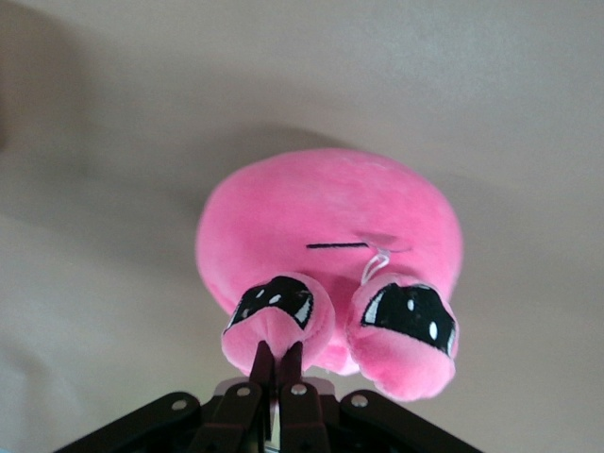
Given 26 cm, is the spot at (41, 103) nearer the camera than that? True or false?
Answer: False.
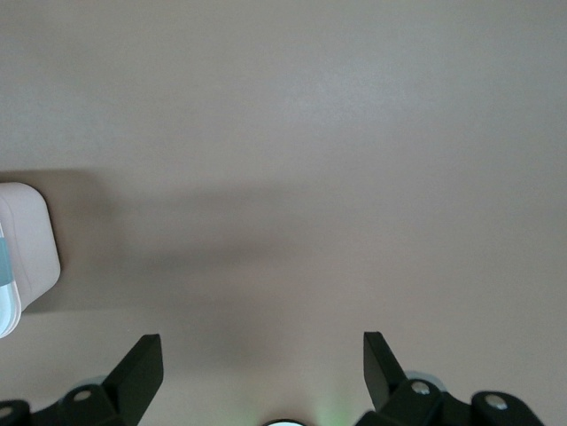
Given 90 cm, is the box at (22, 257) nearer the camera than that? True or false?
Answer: True.
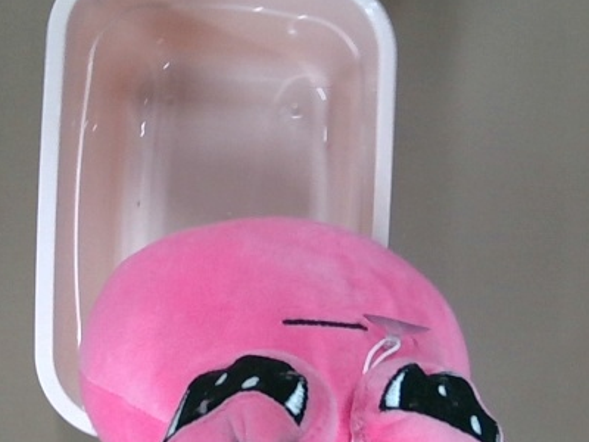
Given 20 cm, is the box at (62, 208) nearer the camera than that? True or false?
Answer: False.
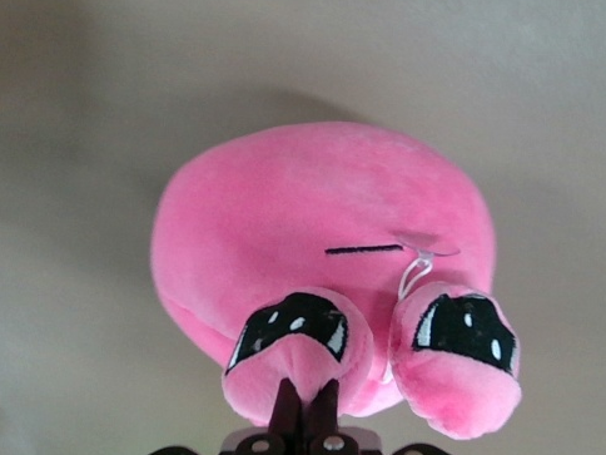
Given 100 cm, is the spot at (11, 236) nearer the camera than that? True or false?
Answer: True.
